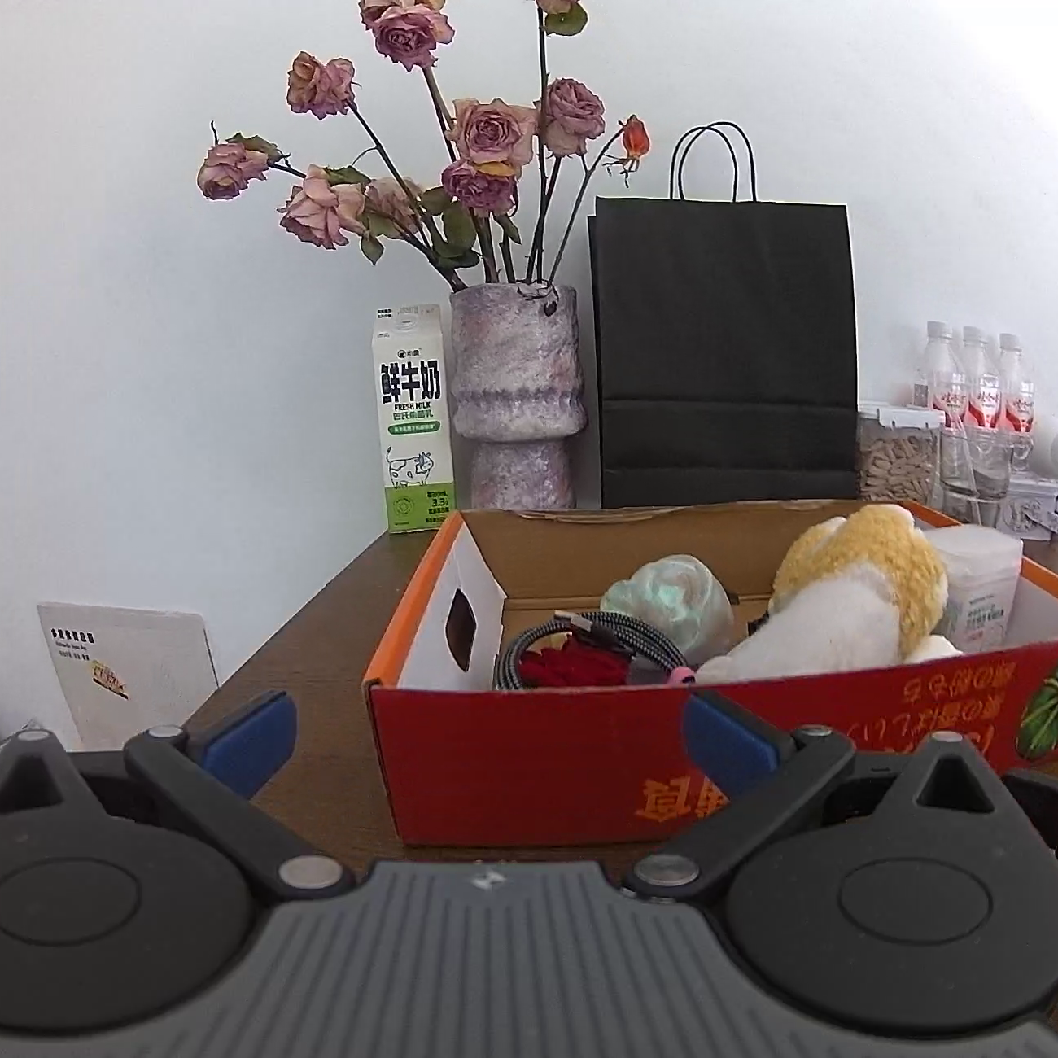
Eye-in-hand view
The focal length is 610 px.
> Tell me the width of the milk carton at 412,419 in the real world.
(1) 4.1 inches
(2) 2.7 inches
2
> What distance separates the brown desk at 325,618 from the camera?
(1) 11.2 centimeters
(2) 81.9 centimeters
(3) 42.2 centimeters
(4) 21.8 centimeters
3
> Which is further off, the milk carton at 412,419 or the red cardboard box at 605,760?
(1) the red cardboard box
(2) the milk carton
2
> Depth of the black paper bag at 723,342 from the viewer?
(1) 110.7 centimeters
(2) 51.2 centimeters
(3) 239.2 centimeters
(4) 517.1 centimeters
2
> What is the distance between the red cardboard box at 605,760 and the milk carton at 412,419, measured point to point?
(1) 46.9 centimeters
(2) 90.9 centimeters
1
